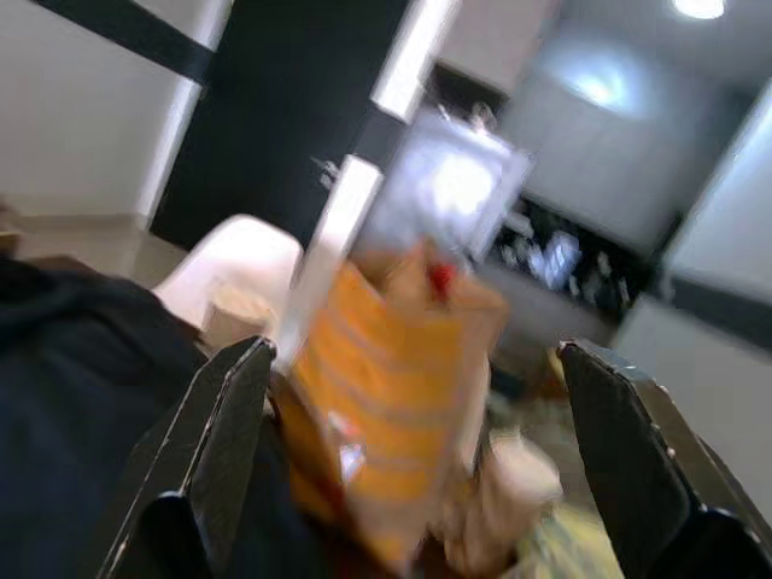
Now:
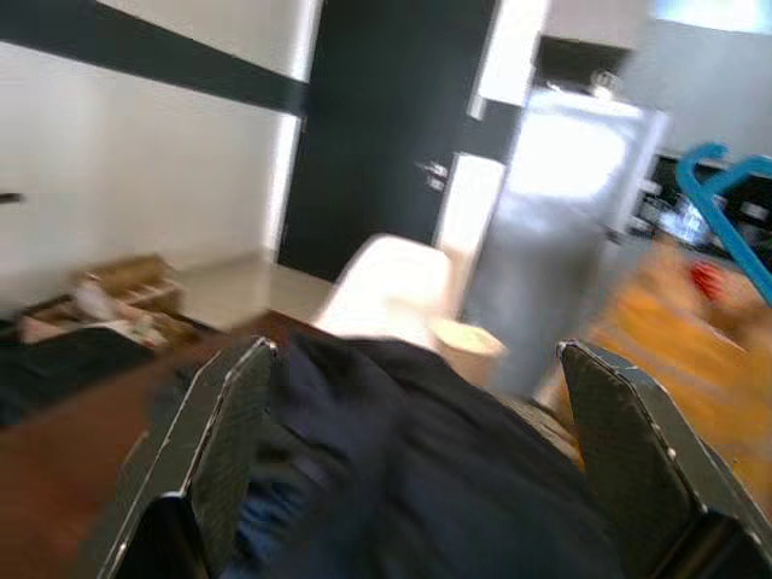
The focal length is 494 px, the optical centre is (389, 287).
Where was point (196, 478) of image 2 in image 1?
on the gripper
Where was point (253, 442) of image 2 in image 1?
on the gripper
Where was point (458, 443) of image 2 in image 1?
[90, 357]
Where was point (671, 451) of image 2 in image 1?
on the gripper
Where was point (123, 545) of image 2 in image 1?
on the gripper
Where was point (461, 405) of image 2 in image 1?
[136, 337]
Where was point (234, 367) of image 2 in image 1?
on the gripper
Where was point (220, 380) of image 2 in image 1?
on the gripper
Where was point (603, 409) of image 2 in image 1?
on the gripper
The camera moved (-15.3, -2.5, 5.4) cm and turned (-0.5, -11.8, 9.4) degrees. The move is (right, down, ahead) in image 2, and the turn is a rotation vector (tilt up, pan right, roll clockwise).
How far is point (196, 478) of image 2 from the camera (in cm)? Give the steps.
In image 1: it moves with the camera, so can't triangulate
Depth by eye: about 6.8 cm
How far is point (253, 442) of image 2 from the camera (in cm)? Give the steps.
In image 1: it moves with the camera, so can't triangulate
Depth by eye: about 9.6 cm
